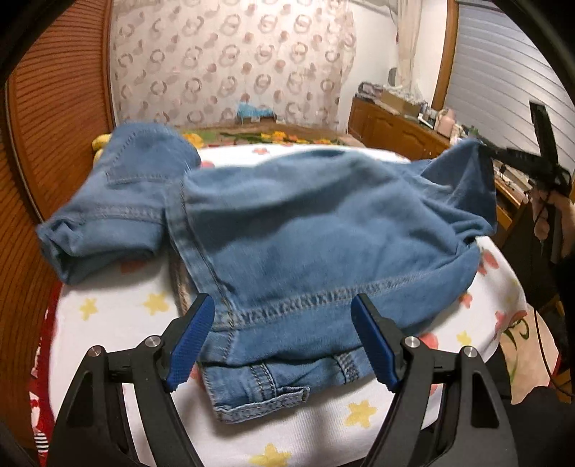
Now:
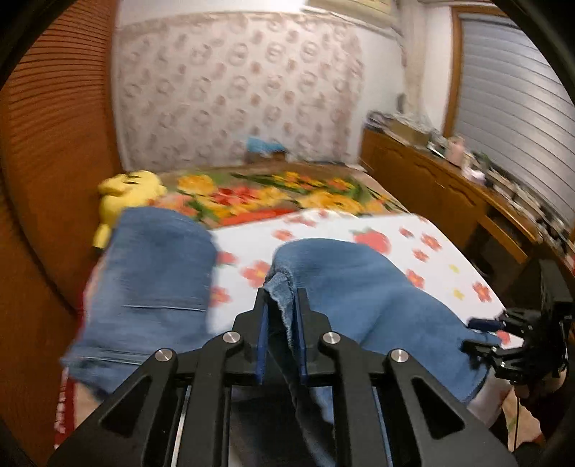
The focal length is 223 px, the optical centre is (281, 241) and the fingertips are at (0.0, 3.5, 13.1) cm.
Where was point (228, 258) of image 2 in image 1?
[209, 164]
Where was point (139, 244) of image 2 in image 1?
[128, 147]
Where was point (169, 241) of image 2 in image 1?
[156, 143]
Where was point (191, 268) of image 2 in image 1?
[173, 157]
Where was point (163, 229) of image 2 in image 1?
[152, 135]
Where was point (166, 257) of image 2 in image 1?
[152, 153]
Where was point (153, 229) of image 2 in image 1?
[143, 135]
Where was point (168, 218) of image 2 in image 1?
[158, 128]
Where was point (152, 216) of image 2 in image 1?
[142, 128]
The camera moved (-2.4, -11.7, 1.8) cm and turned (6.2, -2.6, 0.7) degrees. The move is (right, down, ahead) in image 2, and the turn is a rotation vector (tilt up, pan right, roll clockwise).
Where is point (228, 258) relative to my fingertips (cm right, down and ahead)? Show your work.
Same point in image 1: (209, 164)
Lens distortion: too large to triangulate
Depth ≈ 34.3 cm
Right of the camera ≈ -8.3 cm
Down from the camera ≈ 2.7 cm
Offset = (right, down, depth) − fingertips = (-8.3, 2.7, 34.3) − (0.0, 3.5, 13.1) = (-8.3, -0.8, 21.2) cm
If I closed now, would that point be between the fingertips? no
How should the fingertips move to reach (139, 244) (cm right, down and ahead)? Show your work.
Same point in image 1: (128, 147)
Lens distortion: too large to triangulate
Depth ≈ 26.9 cm
Right of the camera ≈ -20.1 cm
Down from the camera ≈ 0.5 cm
Offset = (right, down, depth) − fingertips = (-20.1, 0.5, 26.9) − (0.0, 3.5, 13.1) = (-20.1, -3.0, 13.8) cm
If I closed now, would that point be between the fingertips? no
